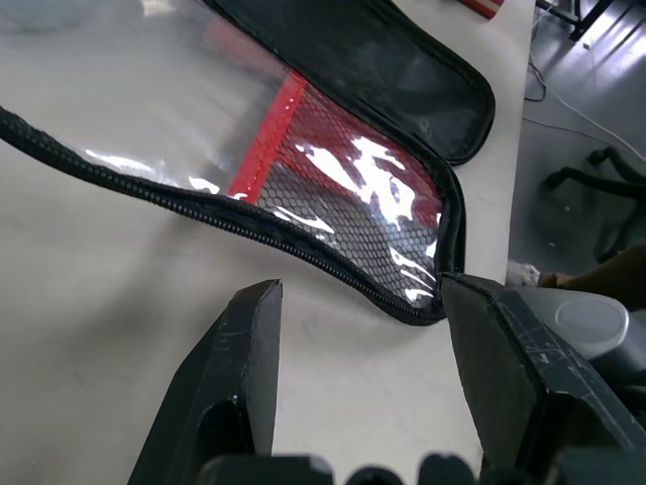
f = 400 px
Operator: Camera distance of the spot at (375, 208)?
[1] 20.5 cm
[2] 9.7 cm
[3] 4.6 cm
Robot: [1] 20.5 cm
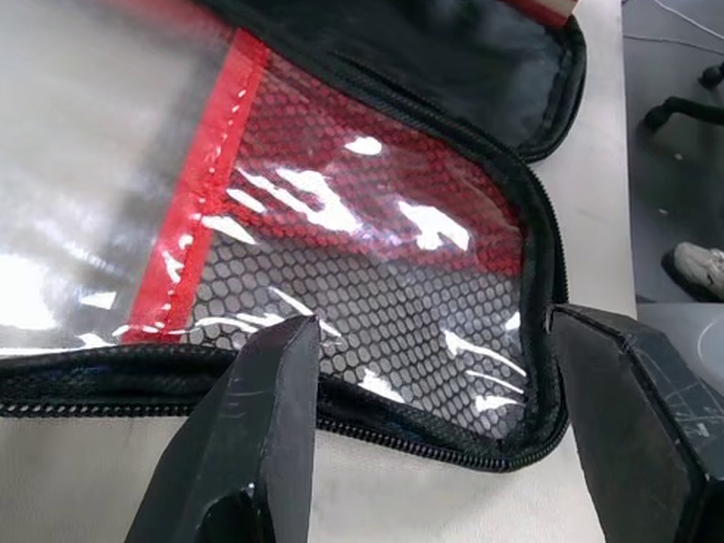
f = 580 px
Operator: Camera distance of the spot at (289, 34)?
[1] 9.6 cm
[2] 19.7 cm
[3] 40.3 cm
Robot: [2] 19.7 cm
